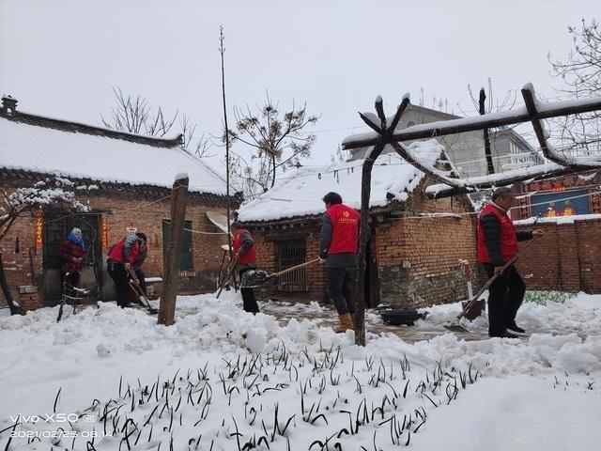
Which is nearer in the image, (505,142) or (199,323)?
(199,323)

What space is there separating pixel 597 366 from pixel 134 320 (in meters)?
5.32

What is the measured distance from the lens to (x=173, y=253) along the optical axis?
19.4 ft

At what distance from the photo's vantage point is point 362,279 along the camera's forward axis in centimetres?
518

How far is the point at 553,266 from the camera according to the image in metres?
13.3

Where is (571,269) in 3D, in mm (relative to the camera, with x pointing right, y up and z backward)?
(7718, -1244, -13023)

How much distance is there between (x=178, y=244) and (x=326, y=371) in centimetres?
296

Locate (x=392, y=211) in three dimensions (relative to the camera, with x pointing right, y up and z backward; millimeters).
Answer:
(2012, 299, -10047)

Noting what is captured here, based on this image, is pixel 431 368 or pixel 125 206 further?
pixel 125 206

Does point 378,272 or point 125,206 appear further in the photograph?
point 125,206

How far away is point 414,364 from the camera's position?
4.15 m

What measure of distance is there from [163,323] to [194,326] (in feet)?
1.79

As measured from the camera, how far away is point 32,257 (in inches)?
478

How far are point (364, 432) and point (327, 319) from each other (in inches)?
239

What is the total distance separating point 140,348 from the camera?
439cm

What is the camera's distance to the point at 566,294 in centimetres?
1159

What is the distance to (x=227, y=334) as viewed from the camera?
4918 mm

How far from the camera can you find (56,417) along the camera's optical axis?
289cm

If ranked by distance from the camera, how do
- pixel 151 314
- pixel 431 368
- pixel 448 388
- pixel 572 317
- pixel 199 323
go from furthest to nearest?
1. pixel 151 314
2. pixel 572 317
3. pixel 199 323
4. pixel 431 368
5. pixel 448 388

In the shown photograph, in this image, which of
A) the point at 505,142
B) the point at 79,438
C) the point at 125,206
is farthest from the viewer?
the point at 505,142

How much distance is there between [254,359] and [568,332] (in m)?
4.68

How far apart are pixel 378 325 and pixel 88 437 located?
585 cm

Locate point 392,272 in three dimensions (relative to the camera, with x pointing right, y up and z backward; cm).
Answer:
(206, -107, -1028)
